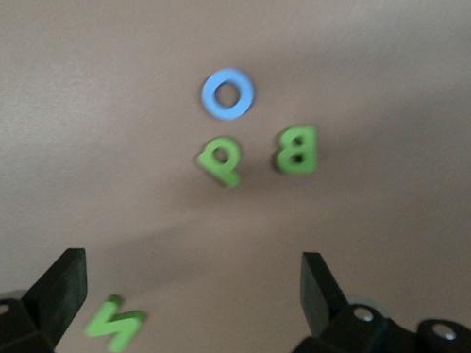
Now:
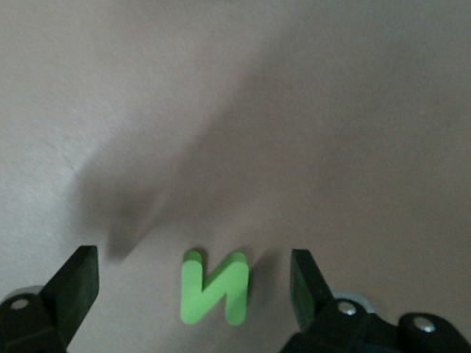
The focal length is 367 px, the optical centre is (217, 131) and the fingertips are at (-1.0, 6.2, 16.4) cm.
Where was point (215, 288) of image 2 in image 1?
[114, 325]
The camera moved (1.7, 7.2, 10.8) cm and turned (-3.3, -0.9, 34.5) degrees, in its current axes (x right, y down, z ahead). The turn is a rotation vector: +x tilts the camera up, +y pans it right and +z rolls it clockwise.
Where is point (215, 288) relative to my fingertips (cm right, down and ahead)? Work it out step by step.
In image 1: (114, 325)
Lens distortion: small, but the parallax is too slight for a reliable depth
Depth by eye: about 16.3 cm
Right of the camera = (x - centre x) * depth / focal length = (215 - 217) * 16.3 / 367 = -0.1 cm
Down from the camera = (y - centre y) * depth / focal length = (288 - 131) * 16.3 / 367 = 7.0 cm
From the fingertips = (right, down, depth) - fingertips = (-0.1, 7.0, 16.3) - (-1.0, 6.2, 16.4) = (0.9, 0.8, -0.1) cm
Would the fingertips close on that exact spot? yes
